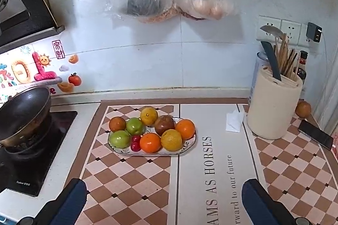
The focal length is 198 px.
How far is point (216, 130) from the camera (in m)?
0.638
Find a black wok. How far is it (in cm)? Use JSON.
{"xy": [19, 117], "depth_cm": 66.2}
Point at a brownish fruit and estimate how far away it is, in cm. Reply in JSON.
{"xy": [164, 124], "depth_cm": 59.4}
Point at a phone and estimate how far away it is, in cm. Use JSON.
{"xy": [315, 134], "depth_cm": 56.8}
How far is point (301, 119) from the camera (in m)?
0.643
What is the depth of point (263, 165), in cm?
52.1
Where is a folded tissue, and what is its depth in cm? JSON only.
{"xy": [234, 121], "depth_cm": 63.7}
